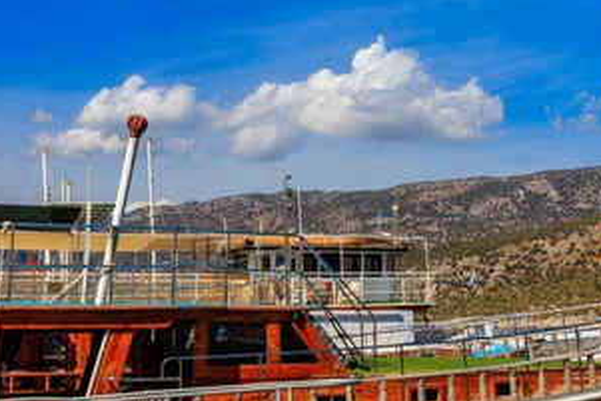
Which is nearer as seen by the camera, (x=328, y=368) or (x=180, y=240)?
(x=328, y=368)

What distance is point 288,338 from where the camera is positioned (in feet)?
50.1

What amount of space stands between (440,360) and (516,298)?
59.0 m

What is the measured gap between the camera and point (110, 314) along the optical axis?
45.5ft

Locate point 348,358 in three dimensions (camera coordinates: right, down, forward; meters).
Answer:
(0.90, 2.91, 17.74)

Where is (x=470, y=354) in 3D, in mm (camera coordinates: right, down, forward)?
(3589, 3244, 20068)

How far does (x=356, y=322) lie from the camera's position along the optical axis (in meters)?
21.5

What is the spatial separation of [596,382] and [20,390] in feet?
30.9

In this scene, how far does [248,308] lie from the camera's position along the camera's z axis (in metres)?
14.5

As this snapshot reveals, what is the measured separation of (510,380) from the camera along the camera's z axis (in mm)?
14019

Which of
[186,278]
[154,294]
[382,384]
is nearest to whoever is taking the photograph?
[382,384]

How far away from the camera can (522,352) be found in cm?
1876

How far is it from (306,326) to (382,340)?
7.52 meters

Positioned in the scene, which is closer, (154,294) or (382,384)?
(382,384)

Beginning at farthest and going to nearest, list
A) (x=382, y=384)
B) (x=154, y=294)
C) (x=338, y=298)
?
1. (x=338, y=298)
2. (x=154, y=294)
3. (x=382, y=384)

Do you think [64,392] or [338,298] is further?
[338,298]

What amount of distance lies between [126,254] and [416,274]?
10.0 metres

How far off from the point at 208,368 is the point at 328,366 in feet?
5.97

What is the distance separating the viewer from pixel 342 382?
12.2 meters

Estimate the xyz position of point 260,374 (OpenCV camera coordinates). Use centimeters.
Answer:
(-58, 260, 1447)

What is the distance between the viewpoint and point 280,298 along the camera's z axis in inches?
693

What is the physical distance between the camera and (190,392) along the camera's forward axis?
38.4ft

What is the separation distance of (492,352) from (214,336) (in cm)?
869
